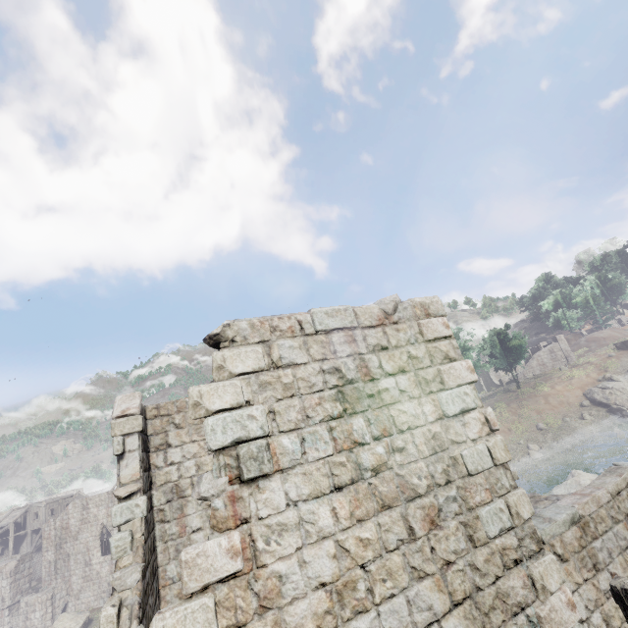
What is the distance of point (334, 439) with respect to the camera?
4211 millimetres

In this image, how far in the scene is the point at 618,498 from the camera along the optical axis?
7.00m

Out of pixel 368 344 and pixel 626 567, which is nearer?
pixel 368 344

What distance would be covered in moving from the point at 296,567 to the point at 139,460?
4.67 meters

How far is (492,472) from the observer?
4844 millimetres

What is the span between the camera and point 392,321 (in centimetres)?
538

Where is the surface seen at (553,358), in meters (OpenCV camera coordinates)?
(41.00, 7.63, 53.66)

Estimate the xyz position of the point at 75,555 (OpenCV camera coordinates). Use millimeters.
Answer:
(-23708, 24000, 31156)

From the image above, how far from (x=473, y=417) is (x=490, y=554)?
1824 mm

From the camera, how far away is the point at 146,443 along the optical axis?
786 cm

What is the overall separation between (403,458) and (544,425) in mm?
42335

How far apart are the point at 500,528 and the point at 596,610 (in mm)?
3647

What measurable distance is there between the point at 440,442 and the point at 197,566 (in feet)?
11.5

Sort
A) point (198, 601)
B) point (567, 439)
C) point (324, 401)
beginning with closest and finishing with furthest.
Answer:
point (198, 601) < point (324, 401) < point (567, 439)

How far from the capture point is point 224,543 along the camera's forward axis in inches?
131

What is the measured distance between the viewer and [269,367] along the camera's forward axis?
14.1 ft

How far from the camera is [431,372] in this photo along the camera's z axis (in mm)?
5219

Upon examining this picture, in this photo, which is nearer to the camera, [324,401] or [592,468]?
[324,401]

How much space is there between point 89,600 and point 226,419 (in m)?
41.9

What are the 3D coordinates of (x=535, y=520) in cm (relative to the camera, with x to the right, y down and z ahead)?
(447, 417, 634)

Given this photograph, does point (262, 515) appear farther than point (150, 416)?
No

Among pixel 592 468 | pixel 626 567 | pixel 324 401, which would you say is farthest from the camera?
pixel 592 468

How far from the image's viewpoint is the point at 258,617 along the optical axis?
126 inches
